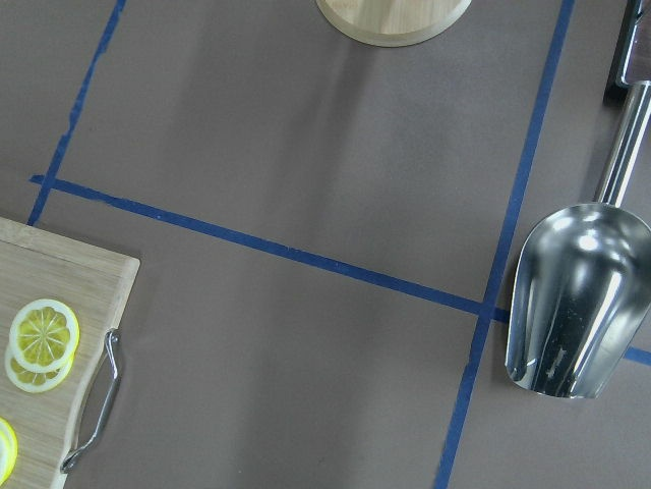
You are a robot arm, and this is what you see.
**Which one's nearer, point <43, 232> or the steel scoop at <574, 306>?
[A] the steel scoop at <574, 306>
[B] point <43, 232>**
[A]

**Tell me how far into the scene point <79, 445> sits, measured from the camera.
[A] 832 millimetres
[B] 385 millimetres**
[B]

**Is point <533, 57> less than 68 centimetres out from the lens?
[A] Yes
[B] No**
[A]

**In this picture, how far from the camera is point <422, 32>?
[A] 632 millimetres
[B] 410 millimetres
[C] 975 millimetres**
[B]

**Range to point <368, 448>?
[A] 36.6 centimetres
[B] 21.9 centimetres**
[A]

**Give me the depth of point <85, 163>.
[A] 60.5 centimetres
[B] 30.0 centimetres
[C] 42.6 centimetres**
[C]

